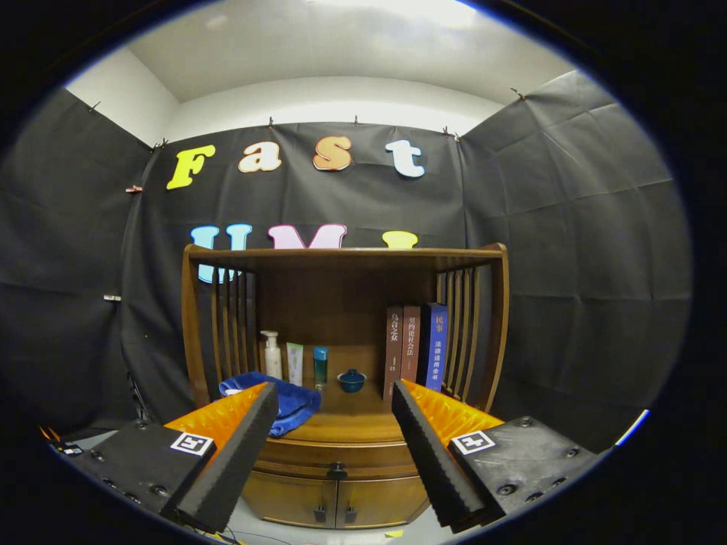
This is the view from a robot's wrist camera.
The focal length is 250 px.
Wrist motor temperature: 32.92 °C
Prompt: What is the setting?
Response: It is an indoor space with black sheeting on the walls and a wooden cabinet in front.

Prompt: From this vantage point, how far off is the counter at (352, 425)? I need it in inches. No need to be exact. Don't use digits.
Response: sixteen inches

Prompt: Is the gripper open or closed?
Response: The gripper is open.

Prompt: The cabinet at (342, 303) or the point at (335, 458), which one's closer?
Response: the point at (335, 458)

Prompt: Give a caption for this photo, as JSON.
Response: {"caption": "A gripper facing a wooden cabinet with toiletries, books and a blue cloth"}

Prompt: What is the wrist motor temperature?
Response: The wrist motor temperature is 32.92 °C.

